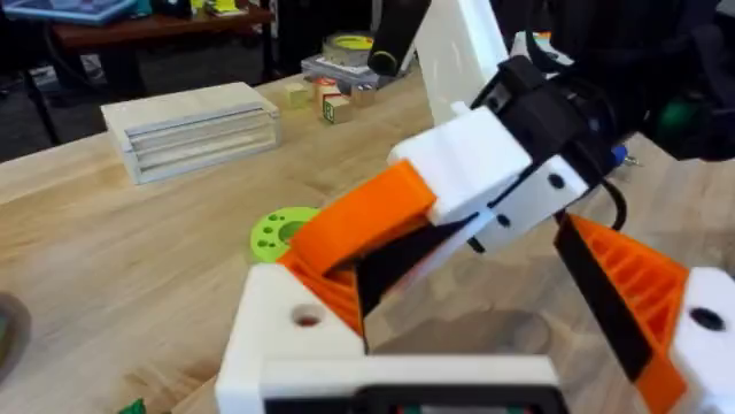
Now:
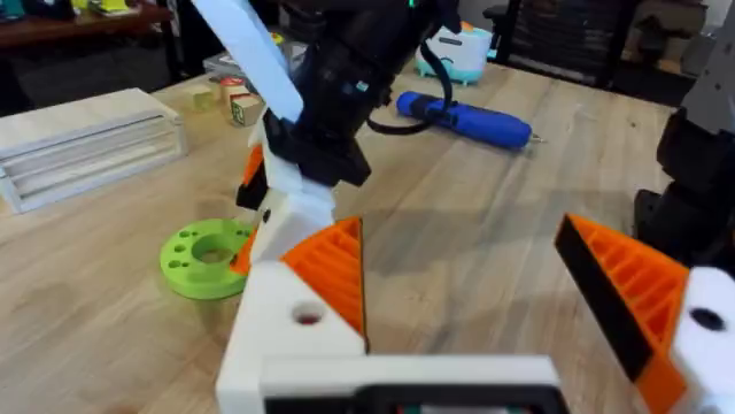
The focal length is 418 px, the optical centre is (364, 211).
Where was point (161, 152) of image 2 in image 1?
[257, 142]
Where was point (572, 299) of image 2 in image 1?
hidden
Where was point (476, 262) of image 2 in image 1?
[552, 280]
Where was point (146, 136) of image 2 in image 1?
[247, 126]
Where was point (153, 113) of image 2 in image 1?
[255, 105]
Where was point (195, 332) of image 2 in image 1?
hidden
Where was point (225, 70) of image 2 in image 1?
[320, 71]
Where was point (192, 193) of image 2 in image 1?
[282, 182]
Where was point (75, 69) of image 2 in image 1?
[184, 63]
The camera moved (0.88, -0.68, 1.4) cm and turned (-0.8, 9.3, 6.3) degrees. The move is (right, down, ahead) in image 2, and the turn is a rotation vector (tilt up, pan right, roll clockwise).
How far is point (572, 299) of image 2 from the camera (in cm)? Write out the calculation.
Match in image 1: hidden, so can't triangulate
Estimated depth ≈ 38.4 cm
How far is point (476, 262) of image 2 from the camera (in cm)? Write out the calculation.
Match in image 1: (552, 280)
Lens distortion: small
Corrected for the turn = (552, 280) rotated by (0.8, -9.3, -6.3) degrees = (481, 254)
Disparity in y = 254 - 262 = -8 px, too small to triangulate
Estimated depth ≈ 41.3 cm
